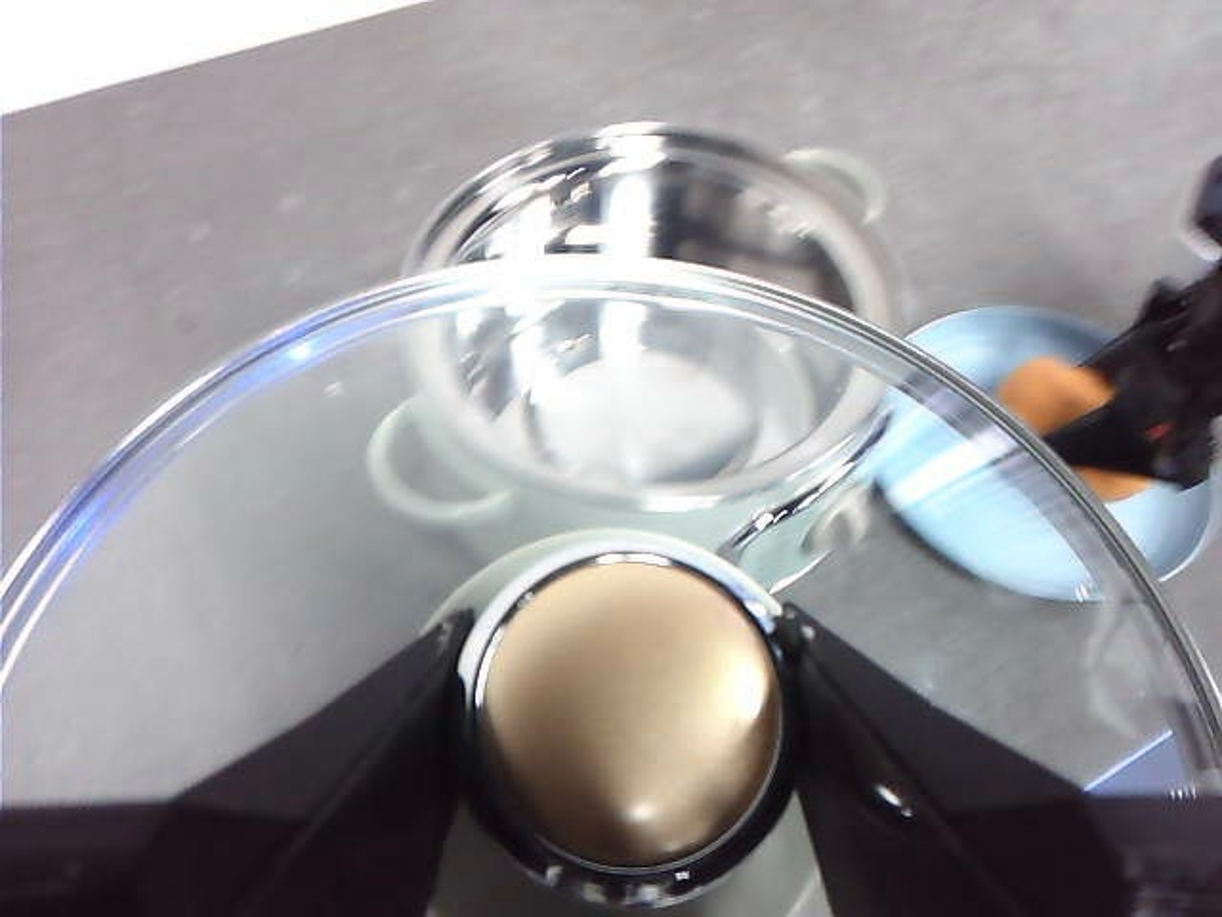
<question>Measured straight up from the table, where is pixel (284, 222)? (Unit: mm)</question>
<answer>Pixel (284, 222) is 0mm above the table.</answer>
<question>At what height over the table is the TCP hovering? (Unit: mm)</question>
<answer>The fingertips are 319mm off the table.</answer>
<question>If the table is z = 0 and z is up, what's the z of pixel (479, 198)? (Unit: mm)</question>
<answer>Pixel (479, 198) is 136mm above the table.</answer>
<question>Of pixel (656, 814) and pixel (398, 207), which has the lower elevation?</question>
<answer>Of pixel (656, 814) and pixel (398, 207), pixel (398, 207) is lower.</answer>
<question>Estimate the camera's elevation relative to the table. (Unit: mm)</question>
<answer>The lens's height over the table is 446mm.</answer>
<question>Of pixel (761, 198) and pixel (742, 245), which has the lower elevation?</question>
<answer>Of pixel (761, 198) and pixel (742, 245), pixel (742, 245) is lower.</answer>
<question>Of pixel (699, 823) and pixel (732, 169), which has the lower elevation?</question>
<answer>The one that's lower is pixel (732, 169).</answer>
